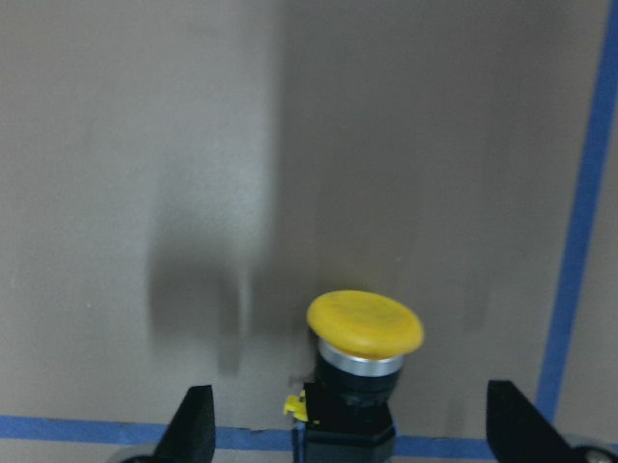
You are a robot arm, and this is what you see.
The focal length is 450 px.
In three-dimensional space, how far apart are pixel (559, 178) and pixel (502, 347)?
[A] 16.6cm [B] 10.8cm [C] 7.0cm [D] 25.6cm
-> C
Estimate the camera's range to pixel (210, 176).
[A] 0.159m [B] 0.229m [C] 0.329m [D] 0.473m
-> A
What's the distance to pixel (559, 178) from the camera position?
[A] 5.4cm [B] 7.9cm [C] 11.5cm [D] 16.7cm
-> D
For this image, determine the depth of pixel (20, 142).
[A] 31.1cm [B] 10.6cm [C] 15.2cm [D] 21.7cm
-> C
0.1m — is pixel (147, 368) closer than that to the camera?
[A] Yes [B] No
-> B
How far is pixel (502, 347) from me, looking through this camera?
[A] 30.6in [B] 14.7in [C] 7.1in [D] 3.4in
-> C
